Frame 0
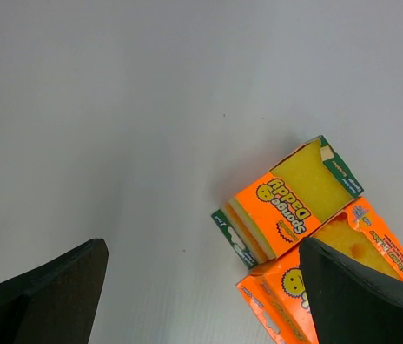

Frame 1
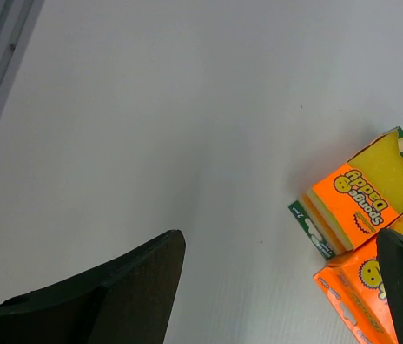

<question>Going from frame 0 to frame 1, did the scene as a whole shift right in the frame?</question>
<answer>Yes</answer>
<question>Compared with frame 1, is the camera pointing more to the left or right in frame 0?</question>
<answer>Right</answer>
